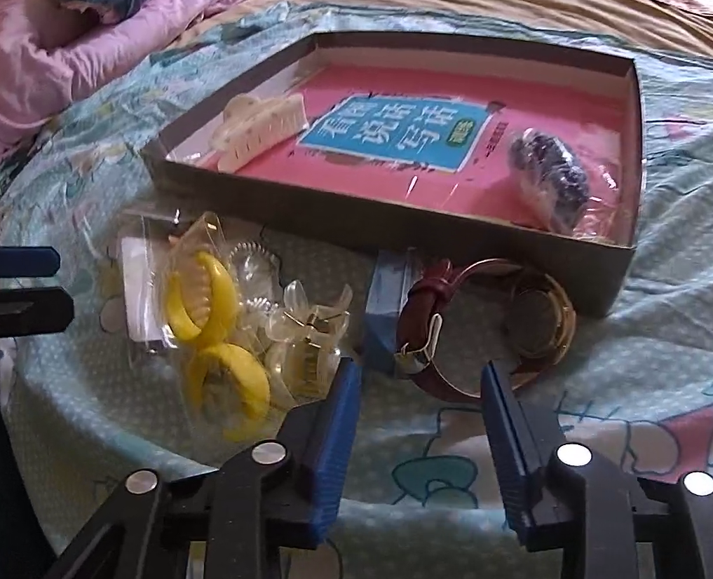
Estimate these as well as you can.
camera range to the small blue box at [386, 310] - 5.7 inches
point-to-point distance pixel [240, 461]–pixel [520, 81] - 13.2 inches
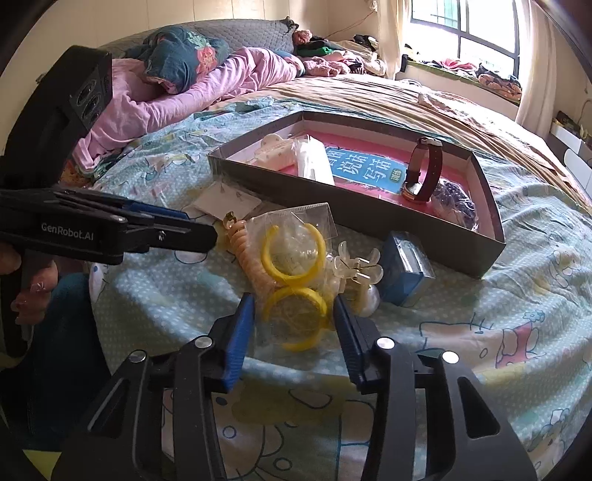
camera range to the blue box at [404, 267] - 4.6 inches
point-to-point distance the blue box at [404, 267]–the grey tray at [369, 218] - 2.4 inches
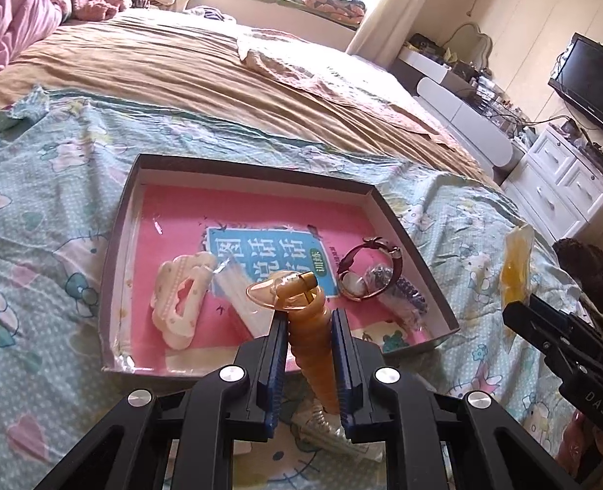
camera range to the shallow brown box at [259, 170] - 13.0 inches
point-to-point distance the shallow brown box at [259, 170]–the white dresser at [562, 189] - 58.7 inches
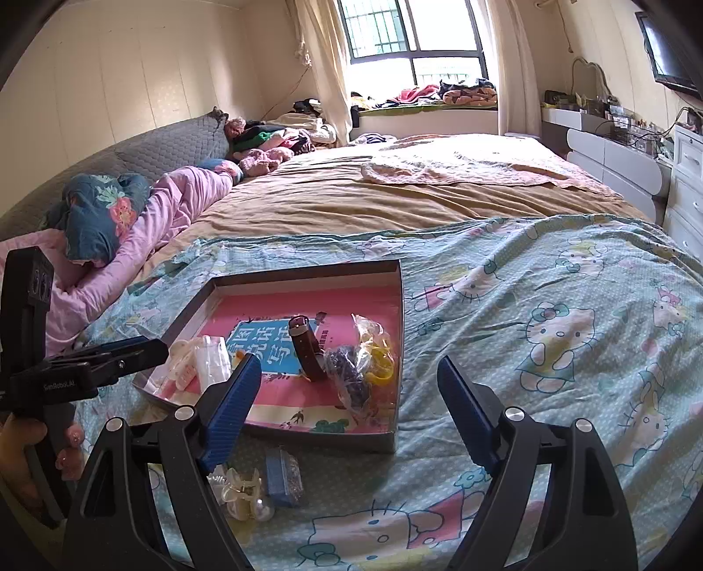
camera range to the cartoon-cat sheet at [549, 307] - 9.4 inches
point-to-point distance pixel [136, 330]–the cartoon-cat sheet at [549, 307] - 25.7 inches
